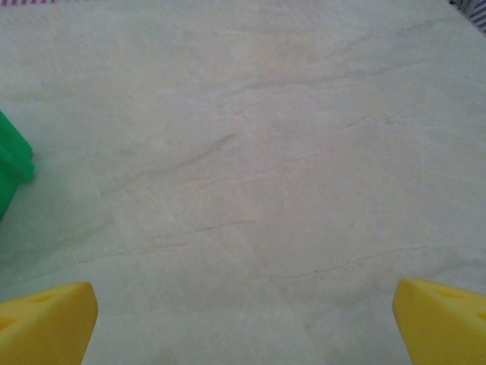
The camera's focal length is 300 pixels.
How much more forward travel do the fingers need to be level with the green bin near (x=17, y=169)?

95 millimetres.

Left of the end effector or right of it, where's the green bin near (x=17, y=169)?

Left.

